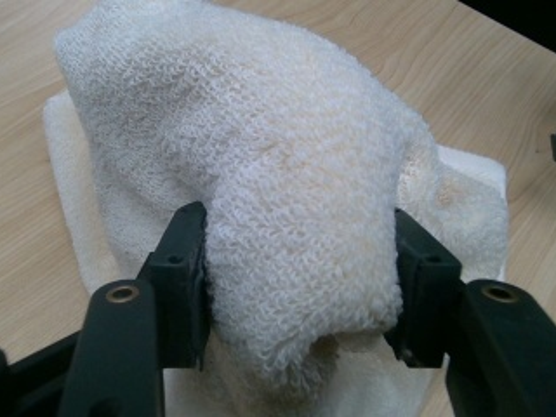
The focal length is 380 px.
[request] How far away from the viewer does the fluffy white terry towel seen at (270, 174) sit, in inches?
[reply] 3.1 inches
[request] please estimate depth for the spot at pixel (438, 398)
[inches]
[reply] 7.4 inches
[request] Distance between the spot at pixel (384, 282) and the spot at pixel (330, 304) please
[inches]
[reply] 0.5 inches
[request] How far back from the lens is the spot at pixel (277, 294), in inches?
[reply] 2.9 inches
